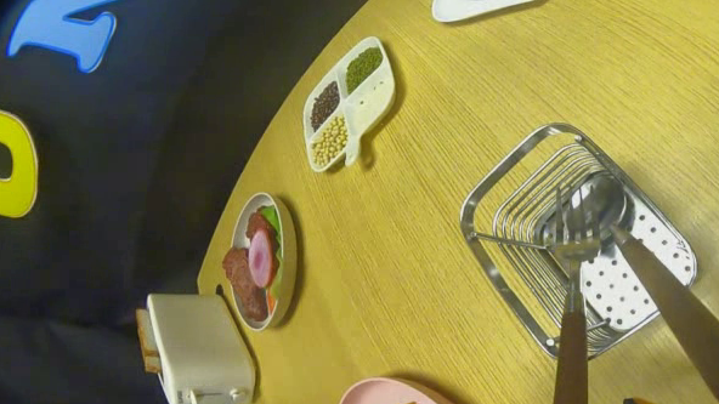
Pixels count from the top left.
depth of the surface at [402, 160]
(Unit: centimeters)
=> 38.0 cm
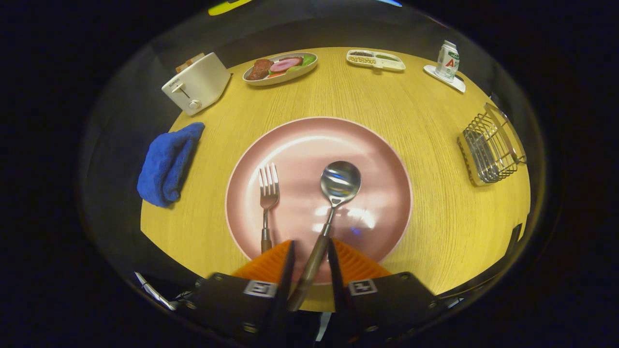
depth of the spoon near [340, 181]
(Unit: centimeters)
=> 16.6 cm
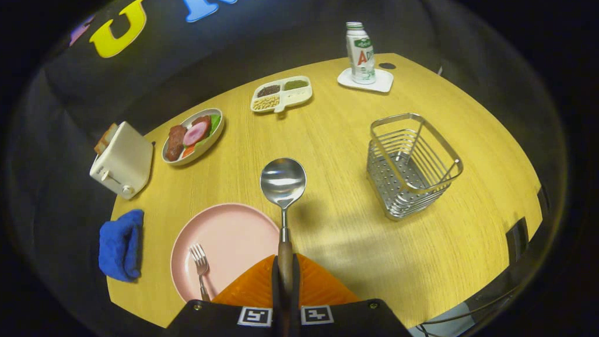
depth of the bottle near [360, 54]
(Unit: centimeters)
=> 34.8 cm
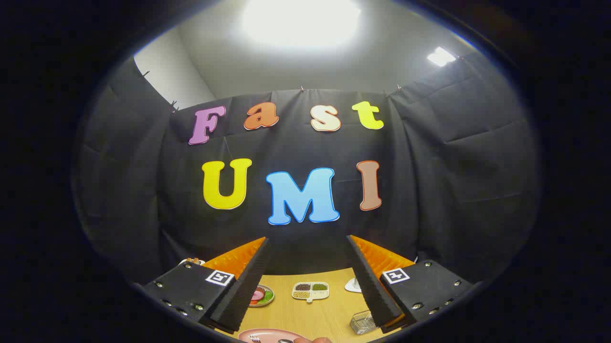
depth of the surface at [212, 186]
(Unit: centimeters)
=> 66.4 cm
